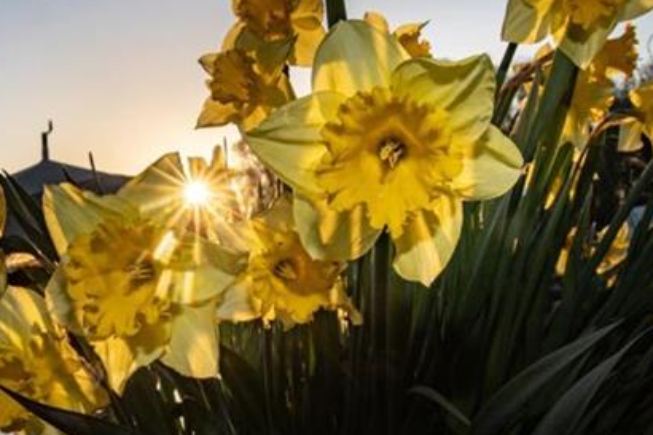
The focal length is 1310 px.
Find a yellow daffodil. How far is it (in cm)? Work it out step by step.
Pixel: (386, 148)
Edges: (261, 123), (516, 177)
Size in the image = √((516 - 261)² + (177 - 123)²) = 261 px
Physical size ≈ 9.9 cm
Distance from the camera = focal length · physical size / size in the image = 1310 · 9.9 / 261 = 49.7 cm
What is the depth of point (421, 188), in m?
0.492
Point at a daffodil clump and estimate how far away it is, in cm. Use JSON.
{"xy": [319, 163], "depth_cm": 50.3}
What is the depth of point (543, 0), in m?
0.578
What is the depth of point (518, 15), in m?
0.585
